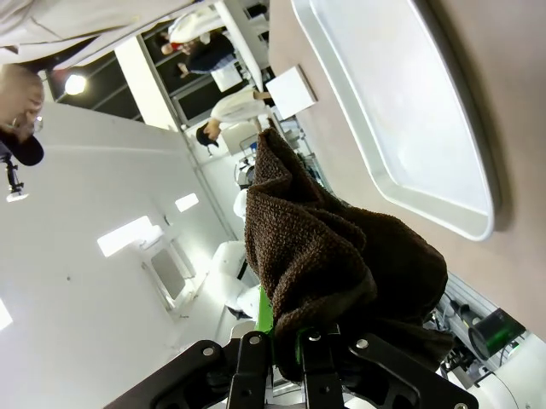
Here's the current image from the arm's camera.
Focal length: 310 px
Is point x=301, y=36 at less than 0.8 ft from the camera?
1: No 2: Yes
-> 1
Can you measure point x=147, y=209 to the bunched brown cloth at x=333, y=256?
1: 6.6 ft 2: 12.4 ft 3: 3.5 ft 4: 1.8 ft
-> 2
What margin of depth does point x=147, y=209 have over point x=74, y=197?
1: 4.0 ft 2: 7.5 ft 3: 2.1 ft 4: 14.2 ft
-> 1
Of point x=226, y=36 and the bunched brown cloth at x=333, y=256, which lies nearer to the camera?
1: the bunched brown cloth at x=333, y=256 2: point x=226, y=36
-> 1
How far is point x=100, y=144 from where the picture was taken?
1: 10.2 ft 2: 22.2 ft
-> 1
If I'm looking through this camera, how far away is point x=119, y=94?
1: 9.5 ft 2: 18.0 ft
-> 2
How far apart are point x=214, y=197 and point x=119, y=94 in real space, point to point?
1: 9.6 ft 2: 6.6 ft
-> 1
